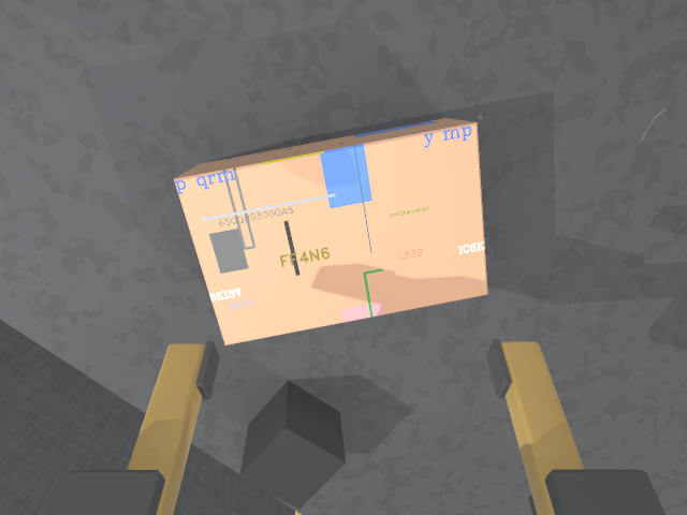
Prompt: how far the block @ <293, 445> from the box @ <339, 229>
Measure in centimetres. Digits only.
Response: 11

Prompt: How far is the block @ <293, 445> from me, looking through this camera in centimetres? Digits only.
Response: 21

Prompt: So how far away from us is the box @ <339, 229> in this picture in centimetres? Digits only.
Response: 17

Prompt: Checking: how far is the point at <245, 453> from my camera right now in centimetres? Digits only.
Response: 22

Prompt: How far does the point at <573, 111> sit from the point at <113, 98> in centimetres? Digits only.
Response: 20

